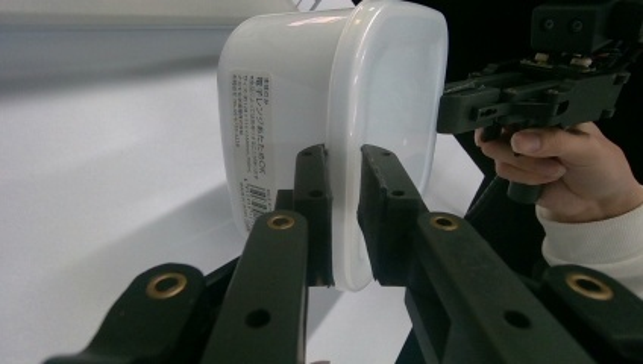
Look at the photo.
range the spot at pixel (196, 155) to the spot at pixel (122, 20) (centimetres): 10.7
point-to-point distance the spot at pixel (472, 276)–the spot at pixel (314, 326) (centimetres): 18.0
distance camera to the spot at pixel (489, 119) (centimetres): 20.3
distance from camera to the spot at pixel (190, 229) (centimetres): 19.6
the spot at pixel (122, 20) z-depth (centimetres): 22.5
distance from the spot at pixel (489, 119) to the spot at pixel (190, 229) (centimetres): 19.4
